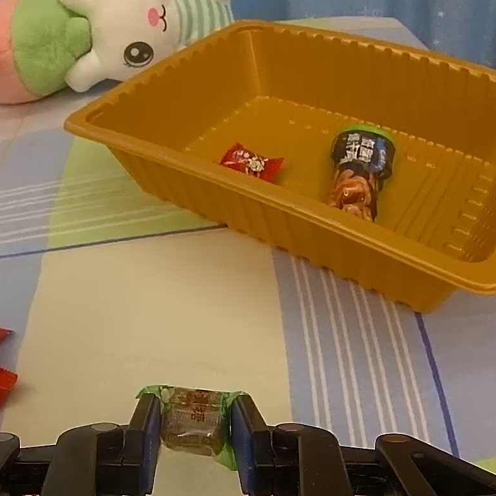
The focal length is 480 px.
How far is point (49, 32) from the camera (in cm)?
41.5
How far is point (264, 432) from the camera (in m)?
0.103
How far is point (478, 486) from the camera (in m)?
0.067
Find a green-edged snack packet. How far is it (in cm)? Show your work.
Position in the image: (194, 416)
Opposite edges: (185, 451), (192, 389)
Span in the image = √((192 - 185)² + (451 - 389)²) = 62 px
Real span ≈ 1.8 cm
Distance = focal length · real span / span in the image = 480 · 1.8 / 62 = 13.9 cm
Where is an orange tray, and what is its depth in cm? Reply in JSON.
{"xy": [280, 89], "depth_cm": 38.8}
